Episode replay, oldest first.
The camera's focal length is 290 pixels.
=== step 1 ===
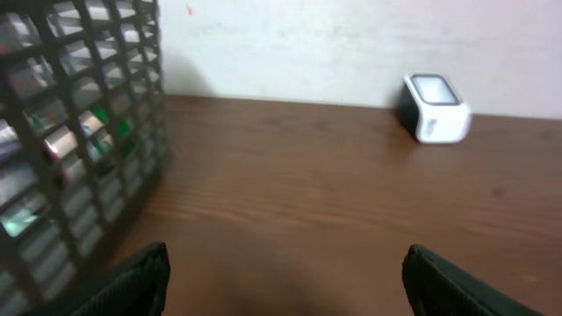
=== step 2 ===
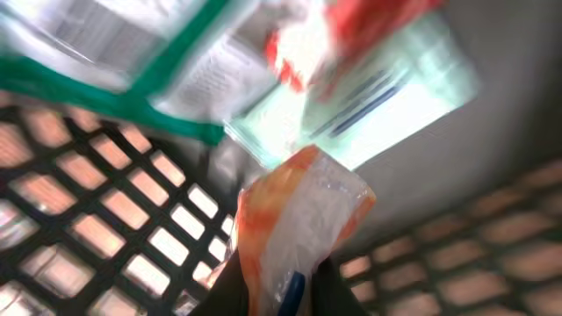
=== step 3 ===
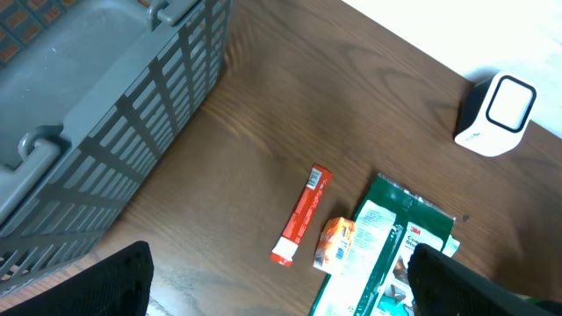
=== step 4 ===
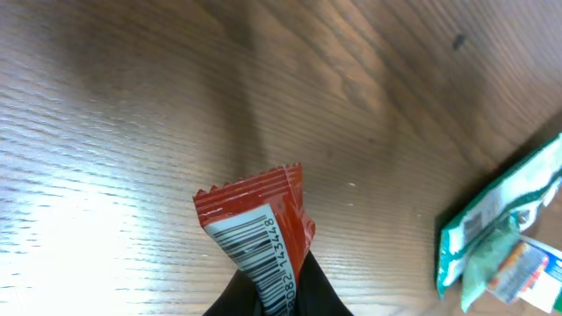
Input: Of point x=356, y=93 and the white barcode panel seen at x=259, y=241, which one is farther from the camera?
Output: point x=356, y=93
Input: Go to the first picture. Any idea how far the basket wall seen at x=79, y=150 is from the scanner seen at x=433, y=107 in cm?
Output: 48.0
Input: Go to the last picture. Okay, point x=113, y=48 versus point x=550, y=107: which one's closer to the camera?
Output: point x=113, y=48
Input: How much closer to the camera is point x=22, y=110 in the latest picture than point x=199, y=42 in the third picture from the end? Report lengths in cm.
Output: 2.6
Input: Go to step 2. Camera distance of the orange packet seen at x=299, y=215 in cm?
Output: 8.0
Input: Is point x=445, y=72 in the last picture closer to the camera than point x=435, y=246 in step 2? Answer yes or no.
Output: No
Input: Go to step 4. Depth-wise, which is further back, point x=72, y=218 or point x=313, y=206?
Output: point x=313, y=206
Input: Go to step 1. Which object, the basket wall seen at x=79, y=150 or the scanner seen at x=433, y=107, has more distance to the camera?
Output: scanner
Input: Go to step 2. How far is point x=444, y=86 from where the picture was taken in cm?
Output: 16.5
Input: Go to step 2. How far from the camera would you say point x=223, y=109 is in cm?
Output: 18.9
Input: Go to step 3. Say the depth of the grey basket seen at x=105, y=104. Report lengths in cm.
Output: 19.3
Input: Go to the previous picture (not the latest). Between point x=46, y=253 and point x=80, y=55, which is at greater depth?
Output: point x=80, y=55
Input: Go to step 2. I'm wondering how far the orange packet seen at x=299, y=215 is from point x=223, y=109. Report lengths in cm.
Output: 12.7
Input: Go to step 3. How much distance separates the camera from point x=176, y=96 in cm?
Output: 29.4
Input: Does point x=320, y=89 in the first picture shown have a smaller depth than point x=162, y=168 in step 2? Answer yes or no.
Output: No
